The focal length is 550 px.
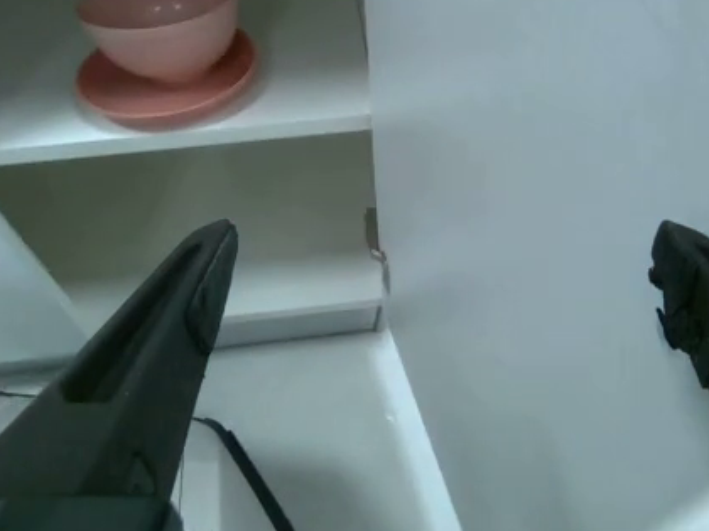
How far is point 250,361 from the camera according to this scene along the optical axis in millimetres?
804

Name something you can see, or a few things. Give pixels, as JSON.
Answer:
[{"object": "bowl", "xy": [157, 19]}]

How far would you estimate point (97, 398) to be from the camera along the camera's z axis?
8.3 cm

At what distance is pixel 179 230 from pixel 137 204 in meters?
0.089

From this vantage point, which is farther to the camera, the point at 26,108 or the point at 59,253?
the point at 59,253

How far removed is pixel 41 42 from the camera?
23.17 inches

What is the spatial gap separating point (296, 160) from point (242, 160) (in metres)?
0.083

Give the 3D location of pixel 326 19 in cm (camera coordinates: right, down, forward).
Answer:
(-2.9, -25.8, 57.3)

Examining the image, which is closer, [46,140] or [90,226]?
[46,140]

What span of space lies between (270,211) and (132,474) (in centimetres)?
72.4

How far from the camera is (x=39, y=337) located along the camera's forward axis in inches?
28.44

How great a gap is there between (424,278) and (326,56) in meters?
0.240

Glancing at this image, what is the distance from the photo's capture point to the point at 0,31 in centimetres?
60.9

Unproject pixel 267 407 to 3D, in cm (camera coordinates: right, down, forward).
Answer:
(-11.5, 19.2, 76.1)

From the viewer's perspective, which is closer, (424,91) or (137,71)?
(424,91)

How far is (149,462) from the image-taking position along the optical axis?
0.085m

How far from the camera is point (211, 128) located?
19.78 inches

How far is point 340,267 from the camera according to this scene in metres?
0.729
